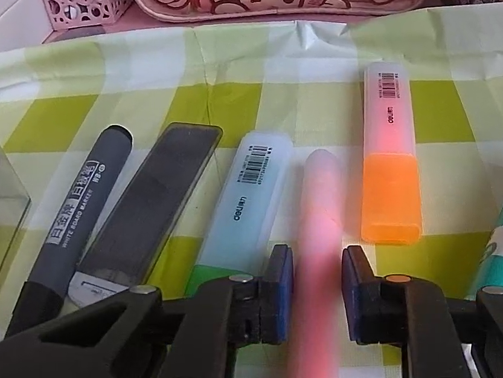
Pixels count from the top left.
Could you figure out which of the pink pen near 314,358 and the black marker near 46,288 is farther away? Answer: black marker
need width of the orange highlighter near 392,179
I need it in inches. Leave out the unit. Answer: 0.9
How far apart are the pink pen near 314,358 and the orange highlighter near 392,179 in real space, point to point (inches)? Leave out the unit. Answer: 3.3
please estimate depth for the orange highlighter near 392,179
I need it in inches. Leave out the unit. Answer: 7.1
